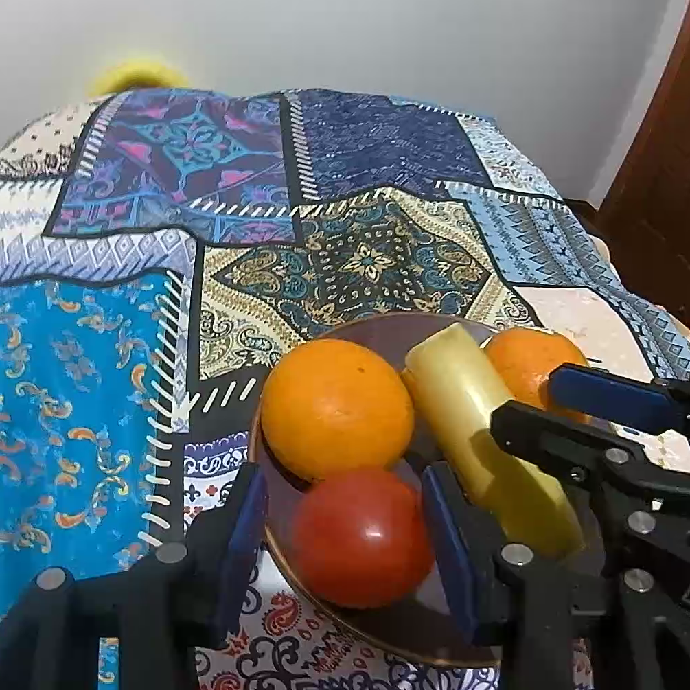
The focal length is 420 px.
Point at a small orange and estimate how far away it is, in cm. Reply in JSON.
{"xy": [334, 404], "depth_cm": 15.2}
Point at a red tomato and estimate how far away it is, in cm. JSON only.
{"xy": [360, 547], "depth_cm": 10.3}
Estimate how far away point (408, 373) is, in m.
0.172
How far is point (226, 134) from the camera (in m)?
0.356
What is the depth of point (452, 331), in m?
0.168
